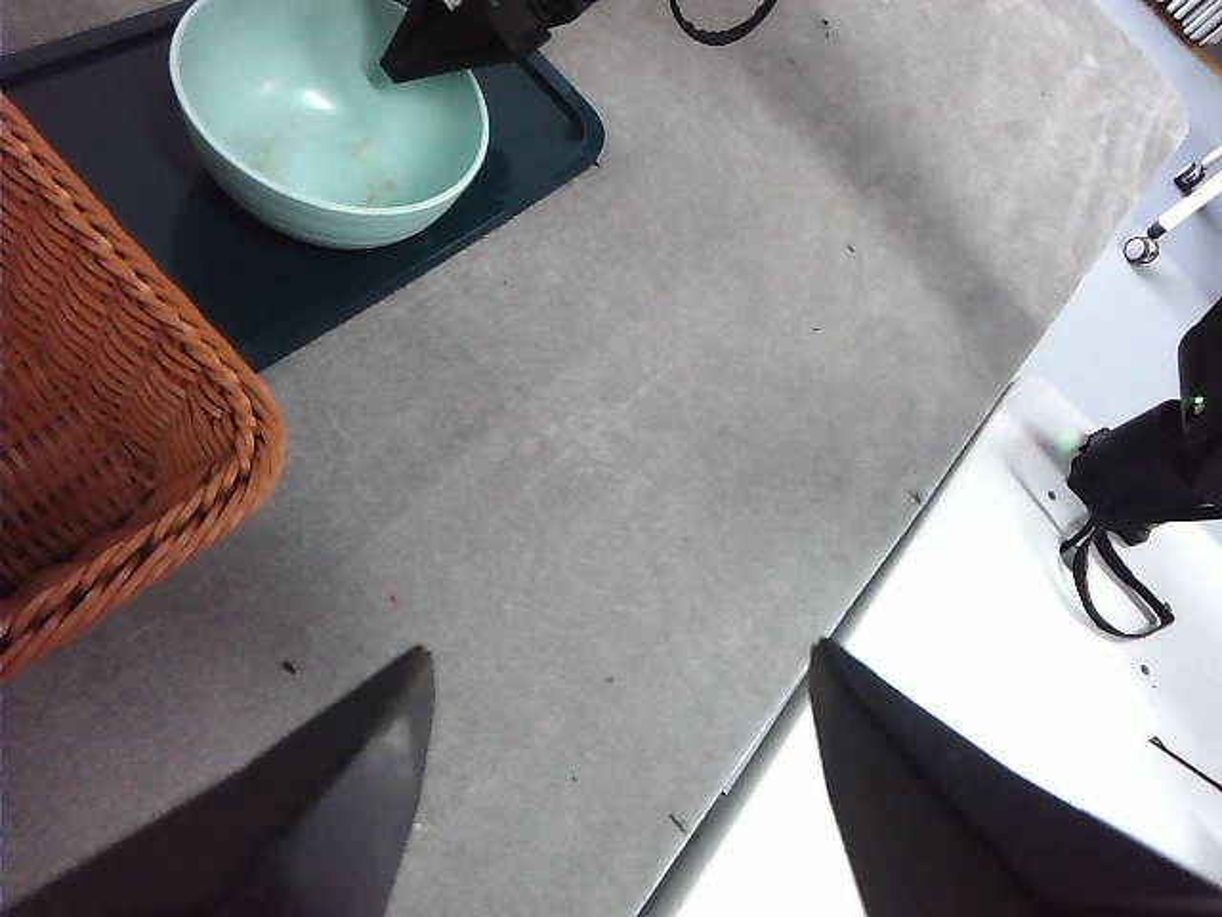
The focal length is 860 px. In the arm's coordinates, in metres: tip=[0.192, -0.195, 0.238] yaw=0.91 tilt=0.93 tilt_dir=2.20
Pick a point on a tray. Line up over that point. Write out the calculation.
Tray: pixel (287, 279)
Where the gripper would land: (413, 840)
Error right in the image ≈ -0.079 m
Error up in the image ≈ 0.212 m
Image right, in the arm's axes = (cos(yaw), sin(yaw)) = (cos(0.91), sin(0.91)) = (0.614, 0.790)
Image up, in the arm's axes = (-sin(yaw), cos(yaw)) = (-0.790, 0.614)
Move = error right × image right + error up × image up = -0.079 × (0.614, 0.790) + 0.212 × (-0.790, 0.614) = (-0.216, 0.068) m
Goal = tip + move = (0.192, -0.195) + (-0.216, 0.068) = (-0.024, -0.127) m
Length of the move = √((-0.216)² + 0.068²) = 0.226 m
Already lined up (within 0.02 m)? 0.226 ≥ 0.02, so no
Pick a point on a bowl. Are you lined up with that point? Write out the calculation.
Bowl: pixel (335, 127)
Where the gripper would land: (413, 840)
Error right in the image ≈ -0.074 m
Error up in the image ≈ 0.297 m
Image right, in the arm's axes = (cos(yaw), sin(yaw)) = (cos(0.91), sin(0.91)) = (0.614, 0.790)
Image up, in the arm's axes = (-sin(yaw), cos(yaw)) = (-0.790, 0.614)
Move = error right × image right + error up × image up = -0.074 × (0.614, 0.790) + 0.297 × (-0.790, 0.614) = (-0.280, 0.124) m
Goal = tip + move = (0.192, -0.195) + (-0.280, 0.124) = (-0.088, -0.071) m
Length of the move = √((-0.280)² + 0.124²) = 0.306 m
Lined up (within 0.02 m)? 0.306 ≥ 0.02, so no
